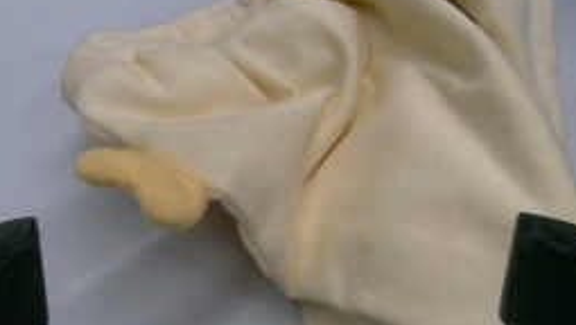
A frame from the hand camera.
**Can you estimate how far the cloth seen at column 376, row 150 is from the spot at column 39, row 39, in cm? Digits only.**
21.1

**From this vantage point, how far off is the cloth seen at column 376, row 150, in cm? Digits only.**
17.9

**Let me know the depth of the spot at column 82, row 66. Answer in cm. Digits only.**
19.6

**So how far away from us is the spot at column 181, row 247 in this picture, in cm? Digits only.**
19.8

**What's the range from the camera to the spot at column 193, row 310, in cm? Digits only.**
18.0

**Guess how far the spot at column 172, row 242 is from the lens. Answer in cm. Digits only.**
19.9

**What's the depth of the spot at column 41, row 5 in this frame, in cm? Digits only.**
29.7

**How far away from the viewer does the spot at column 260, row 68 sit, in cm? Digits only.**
19.7

